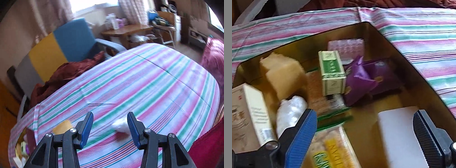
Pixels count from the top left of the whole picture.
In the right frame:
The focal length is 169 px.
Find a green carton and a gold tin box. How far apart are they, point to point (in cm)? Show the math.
Green carton: at (331, 73), depth ~ 22.9 cm
Gold tin box: at (423, 84), depth ~ 21.5 cm
Difference across the image ~ 12.5 cm
Depth difference = 22.9 - 21.5 = 1.4 cm
Straight-line distance = sqrt(difference across the image**2 + depth difference**2) = sqrt(12.5**2 + 1.4**2) = 12.6 cm
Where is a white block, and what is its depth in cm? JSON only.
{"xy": [401, 143], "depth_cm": 17.6}
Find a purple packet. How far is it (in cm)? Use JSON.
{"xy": [365, 80], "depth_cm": 23.6}
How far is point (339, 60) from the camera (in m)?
0.26
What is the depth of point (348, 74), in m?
0.25
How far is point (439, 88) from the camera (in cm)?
26.6
